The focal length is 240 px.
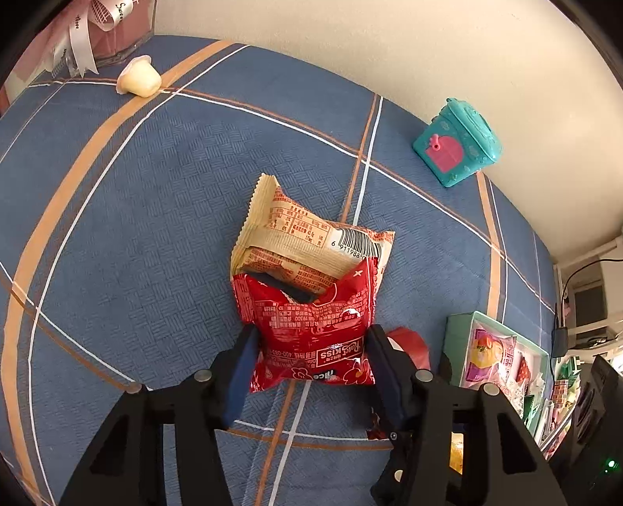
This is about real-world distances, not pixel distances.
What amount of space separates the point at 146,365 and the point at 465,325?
23.1 cm

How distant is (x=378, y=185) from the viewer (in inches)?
7.93

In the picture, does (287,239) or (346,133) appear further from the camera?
(346,133)

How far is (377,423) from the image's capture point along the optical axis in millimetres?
127

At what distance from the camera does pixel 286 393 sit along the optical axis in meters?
0.128

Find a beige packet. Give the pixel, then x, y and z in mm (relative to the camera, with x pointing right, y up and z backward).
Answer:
(308,242), at (-2, 5, -121)

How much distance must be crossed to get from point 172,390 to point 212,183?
0.131 m

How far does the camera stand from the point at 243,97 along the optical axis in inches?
7.41

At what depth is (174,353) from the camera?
0.373 feet

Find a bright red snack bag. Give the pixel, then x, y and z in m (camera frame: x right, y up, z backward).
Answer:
(312, 324), at (0.000, -0.033, -0.107)

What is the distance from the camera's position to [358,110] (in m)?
0.235

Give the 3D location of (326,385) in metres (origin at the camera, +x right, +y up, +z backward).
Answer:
(0.010, -0.085, -0.138)

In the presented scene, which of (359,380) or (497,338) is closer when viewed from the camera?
(359,380)

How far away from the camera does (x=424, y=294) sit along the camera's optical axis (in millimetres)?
183

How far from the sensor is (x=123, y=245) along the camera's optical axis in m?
0.120

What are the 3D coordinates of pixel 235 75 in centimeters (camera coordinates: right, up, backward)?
(-8.0, 19.2, -19.8)

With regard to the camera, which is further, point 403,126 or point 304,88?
point 403,126

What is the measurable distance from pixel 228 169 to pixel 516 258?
0.401m

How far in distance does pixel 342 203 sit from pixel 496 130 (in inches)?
13.26
